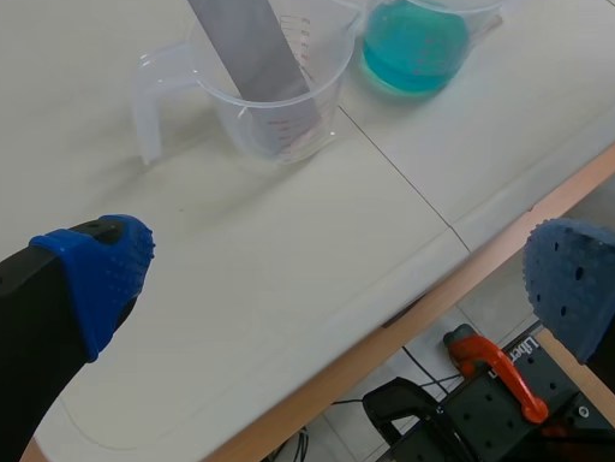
From the viewpoint of this photo, the point at (326, 288) is 30 cm away.
Straight-line distance, the point at (214, 120) to the point at (113, 138): 7 cm.
Of the point at (230, 368) and the point at (458, 137), the one sitting further away is the point at (458, 137).
